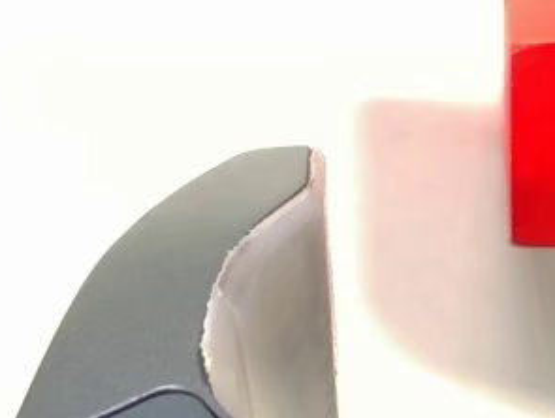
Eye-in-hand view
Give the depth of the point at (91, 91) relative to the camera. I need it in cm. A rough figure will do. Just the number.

19

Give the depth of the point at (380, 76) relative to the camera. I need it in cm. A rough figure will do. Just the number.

17

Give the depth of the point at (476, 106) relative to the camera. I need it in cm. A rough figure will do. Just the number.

17

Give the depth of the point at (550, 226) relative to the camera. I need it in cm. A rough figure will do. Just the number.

13

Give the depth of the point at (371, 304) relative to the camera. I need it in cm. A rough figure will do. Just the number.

20

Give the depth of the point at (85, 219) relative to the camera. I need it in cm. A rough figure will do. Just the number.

21

